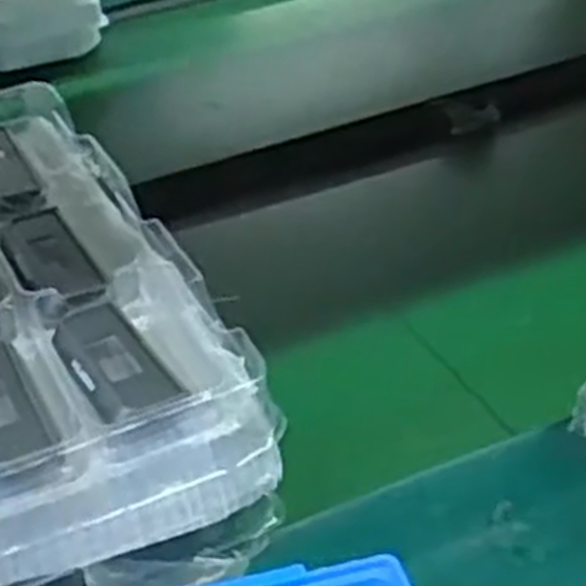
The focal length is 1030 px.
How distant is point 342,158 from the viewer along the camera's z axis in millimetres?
782

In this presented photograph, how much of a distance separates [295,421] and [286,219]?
0.672 ft

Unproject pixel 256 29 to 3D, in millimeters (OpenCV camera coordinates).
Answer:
(-35, -240, 981)

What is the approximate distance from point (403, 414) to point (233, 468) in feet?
0.577

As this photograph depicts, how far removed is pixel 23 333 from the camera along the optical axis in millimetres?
446

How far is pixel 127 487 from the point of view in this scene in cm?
39.4

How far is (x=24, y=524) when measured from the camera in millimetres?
380

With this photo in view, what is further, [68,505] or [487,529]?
[487,529]

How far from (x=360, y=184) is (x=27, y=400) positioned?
410 millimetres

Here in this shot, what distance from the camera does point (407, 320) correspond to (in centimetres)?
61.1

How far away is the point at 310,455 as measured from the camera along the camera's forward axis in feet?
1.836

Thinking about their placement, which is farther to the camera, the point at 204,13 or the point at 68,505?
the point at 204,13

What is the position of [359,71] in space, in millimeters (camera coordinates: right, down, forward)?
(60, -203, 994)

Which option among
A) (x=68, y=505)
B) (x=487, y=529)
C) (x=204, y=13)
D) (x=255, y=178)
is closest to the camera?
(x=68, y=505)

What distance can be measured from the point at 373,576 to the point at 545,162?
522mm

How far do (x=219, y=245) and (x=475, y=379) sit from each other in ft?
0.718

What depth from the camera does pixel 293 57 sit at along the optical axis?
970mm

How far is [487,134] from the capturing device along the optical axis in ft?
2.682

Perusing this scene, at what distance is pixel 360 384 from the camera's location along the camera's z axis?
0.586 metres

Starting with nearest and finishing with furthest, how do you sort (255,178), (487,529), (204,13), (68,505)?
(68,505) < (487,529) < (255,178) < (204,13)

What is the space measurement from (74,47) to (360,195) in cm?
31.9

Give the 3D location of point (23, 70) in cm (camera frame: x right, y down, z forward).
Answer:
(-23.3, -19.0, 90.5)
